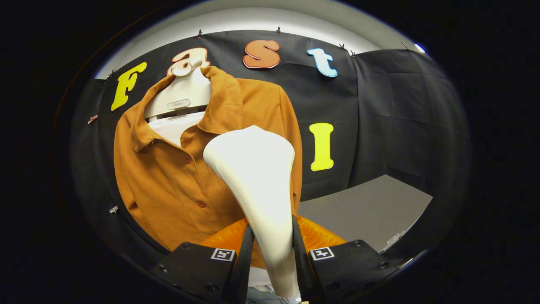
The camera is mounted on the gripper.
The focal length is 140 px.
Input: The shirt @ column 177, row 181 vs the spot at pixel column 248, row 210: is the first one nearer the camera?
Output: No
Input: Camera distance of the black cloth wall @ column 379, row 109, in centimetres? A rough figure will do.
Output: 74
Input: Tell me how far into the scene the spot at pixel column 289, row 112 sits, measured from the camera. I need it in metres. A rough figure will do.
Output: 0.26
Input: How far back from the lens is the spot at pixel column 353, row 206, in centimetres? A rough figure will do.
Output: 37
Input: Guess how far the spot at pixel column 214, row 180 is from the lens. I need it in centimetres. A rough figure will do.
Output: 21
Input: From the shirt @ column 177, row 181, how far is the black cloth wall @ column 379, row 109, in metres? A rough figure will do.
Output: 1.19
